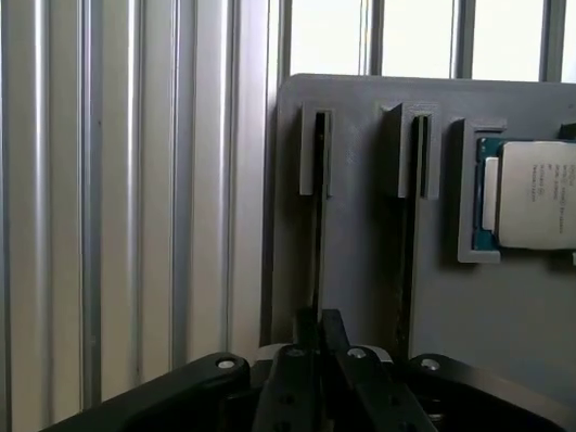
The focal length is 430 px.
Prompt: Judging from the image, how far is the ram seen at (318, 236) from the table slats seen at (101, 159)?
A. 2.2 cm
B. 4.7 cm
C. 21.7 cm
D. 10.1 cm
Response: D

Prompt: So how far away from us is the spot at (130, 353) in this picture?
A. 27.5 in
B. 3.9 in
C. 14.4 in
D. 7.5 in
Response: D

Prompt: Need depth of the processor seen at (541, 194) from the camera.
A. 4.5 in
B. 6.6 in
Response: B

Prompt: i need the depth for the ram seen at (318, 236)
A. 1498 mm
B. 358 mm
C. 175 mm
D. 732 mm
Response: C

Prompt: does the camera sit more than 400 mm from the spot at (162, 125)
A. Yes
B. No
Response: B

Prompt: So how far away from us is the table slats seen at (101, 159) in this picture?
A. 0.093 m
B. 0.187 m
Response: B

